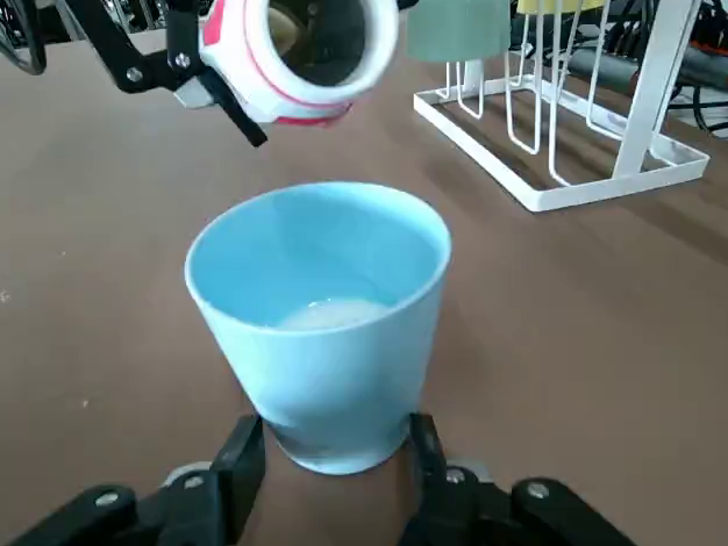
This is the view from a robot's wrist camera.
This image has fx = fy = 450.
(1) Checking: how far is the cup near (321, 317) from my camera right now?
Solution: The cup near (321, 317) sits about 17.0 cm away.
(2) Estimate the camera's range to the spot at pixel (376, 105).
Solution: 47.8 cm or so.
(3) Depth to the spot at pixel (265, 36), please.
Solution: 13.8 cm from the camera.
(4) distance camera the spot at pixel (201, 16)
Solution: The camera is 17.2 cm from the spot at pixel (201, 16).
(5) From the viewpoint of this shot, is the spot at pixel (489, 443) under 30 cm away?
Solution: Yes
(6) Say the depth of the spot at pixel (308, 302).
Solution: Roughly 17.1 cm from the viewpoint.
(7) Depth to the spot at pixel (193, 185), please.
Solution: 35.9 cm.
